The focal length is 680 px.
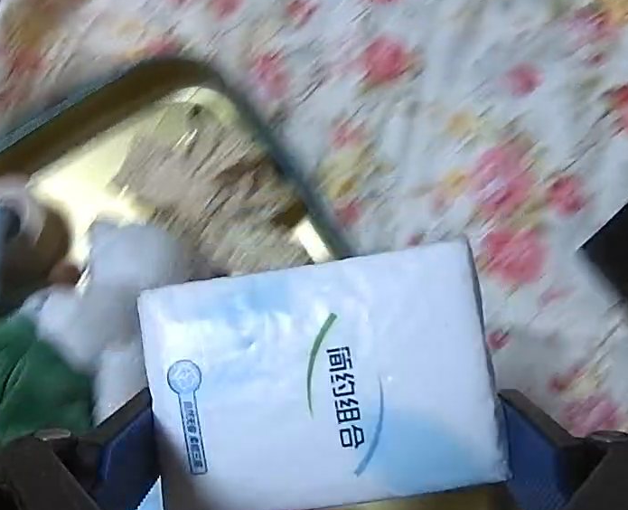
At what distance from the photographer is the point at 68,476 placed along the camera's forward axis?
0.278ft

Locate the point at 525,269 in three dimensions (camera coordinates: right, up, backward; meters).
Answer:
(0.083, -0.006, -0.256)

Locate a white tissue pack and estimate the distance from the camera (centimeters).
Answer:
(318, 378), 12.1 centimeters

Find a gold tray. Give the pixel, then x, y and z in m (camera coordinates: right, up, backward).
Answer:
(183, 126), at (-0.065, 0.064, -0.327)

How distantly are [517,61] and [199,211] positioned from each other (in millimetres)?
156

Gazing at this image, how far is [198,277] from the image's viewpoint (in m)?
0.296

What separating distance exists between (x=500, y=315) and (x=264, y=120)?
146 millimetres

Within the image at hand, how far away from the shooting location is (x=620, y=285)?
0.237 m

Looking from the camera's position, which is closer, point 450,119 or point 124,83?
point 450,119

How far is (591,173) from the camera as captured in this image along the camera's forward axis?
0.257 meters

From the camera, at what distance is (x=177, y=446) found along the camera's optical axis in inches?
4.79

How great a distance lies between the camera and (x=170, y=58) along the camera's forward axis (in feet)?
1.090

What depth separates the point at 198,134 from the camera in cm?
32.0

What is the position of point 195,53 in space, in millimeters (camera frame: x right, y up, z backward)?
(-60, 102, -329)

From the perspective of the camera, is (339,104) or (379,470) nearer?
(379,470)

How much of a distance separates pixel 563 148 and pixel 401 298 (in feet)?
0.557

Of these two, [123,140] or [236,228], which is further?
[123,140]

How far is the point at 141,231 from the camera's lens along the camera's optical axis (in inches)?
11.42

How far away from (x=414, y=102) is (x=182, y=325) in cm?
18.6
